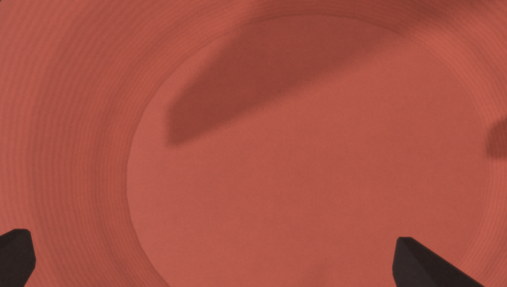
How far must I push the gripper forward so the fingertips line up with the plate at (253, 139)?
1.2 inches.
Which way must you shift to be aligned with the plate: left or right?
Right.
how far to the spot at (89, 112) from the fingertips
2.2 inches.
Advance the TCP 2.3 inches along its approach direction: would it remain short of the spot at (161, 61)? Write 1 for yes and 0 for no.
0
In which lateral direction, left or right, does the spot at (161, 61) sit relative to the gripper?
Left.
